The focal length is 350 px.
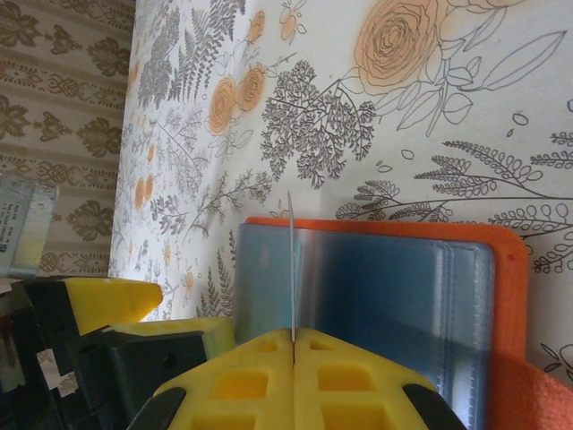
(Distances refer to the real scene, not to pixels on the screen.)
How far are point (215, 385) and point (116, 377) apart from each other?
3.24 inches

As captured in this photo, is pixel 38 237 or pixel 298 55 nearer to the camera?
pixel 38 237

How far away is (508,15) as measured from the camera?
96 mm

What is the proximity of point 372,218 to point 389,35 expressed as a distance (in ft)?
0.226

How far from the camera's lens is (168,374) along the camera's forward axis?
13.8 centimetres

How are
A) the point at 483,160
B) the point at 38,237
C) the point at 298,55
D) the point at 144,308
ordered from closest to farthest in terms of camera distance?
the point at 483,160 < the point at 38,237 < the point at 298,55 < the point at 144,308

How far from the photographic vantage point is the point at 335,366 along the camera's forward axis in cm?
7.1

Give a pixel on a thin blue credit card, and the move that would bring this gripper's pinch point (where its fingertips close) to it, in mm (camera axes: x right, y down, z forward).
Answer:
(293, 260), offset (0, -18, 46)

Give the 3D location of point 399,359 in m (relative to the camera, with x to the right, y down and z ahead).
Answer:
(0.032, 0.042, 0.102)

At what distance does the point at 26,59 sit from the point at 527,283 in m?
0.690

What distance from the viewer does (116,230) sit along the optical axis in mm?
495

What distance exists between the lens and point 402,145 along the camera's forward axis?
4.78 inches

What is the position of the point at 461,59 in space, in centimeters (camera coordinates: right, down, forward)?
(5.3, -4.8, 10.7)

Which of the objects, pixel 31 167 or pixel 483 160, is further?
pixel 31 167

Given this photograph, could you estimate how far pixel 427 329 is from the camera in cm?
9.5

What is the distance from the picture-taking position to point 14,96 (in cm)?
52.1

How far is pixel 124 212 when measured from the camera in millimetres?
468

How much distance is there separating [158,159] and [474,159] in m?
0.324
